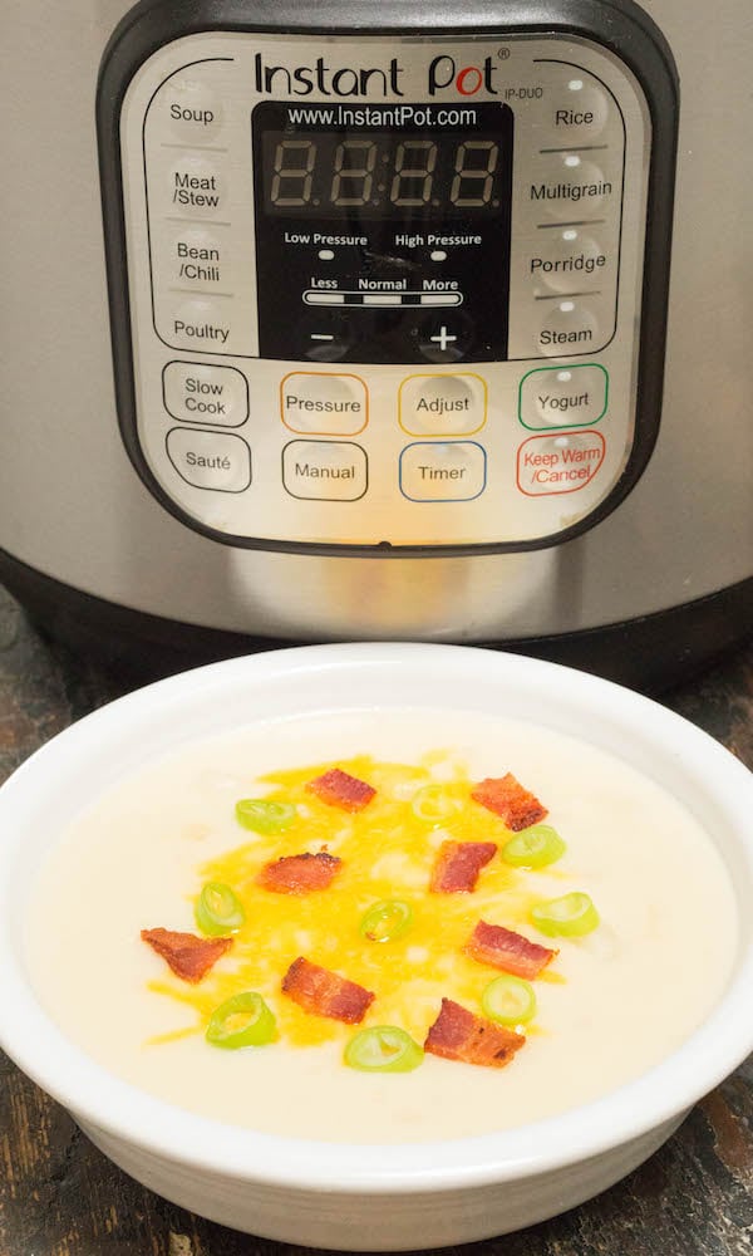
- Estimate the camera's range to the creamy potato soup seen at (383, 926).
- around 0.579 metres
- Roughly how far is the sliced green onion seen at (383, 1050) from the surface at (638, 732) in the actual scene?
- around 0.140 metres
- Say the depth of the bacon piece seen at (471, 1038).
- around 0.543 metres
